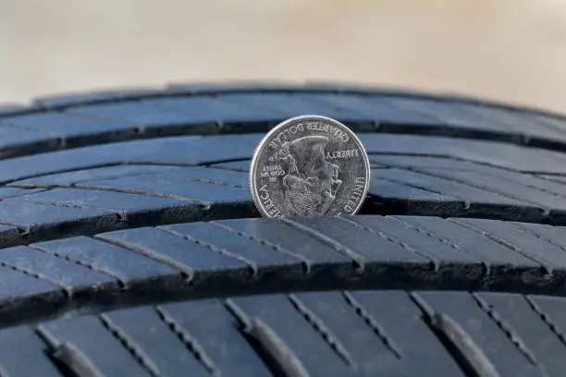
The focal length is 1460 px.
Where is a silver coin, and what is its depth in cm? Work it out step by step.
Location: (309, 169)
Edges: (250, 176), (368, 163)
Size in the image = √((368 - 250)² + (176 - 163)²) = 119 px
Physical size ≈ 2.4 cm
Depth = focal length × physical size / size in the image = 1460 × 2.4 / 119 = 29.4 cm
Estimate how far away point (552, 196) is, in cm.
33.7
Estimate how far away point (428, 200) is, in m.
0.321
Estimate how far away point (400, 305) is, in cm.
28.0
